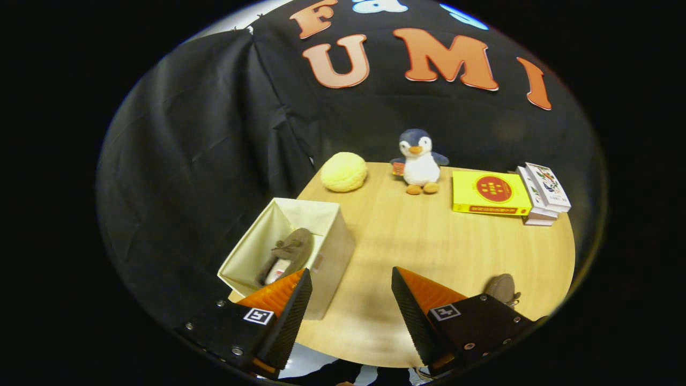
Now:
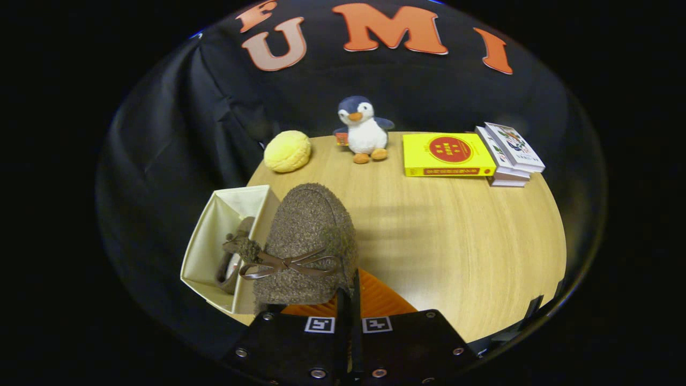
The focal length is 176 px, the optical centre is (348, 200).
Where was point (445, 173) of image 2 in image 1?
[487, 211]
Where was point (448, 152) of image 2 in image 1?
[492, 191]
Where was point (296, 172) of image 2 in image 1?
[349, 194]
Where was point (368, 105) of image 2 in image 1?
[428, 140]
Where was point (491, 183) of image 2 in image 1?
[524, 222]
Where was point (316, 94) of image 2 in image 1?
[374, 119]
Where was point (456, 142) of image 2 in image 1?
[500, 182]
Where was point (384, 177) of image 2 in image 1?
[433, 209]
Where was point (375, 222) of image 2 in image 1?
[422, 251]
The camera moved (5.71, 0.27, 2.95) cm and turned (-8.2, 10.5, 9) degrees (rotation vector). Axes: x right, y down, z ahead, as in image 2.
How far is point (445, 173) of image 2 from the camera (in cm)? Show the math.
In image 1: (487, 211)
Lens distortion: too large to triangulate
Estimated depth ≈ 42.1 cm
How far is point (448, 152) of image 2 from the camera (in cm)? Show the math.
In image 1: (492, 191)
Lens distortion: too large to triangulate
Estimated depth ≈ 42.8 cm
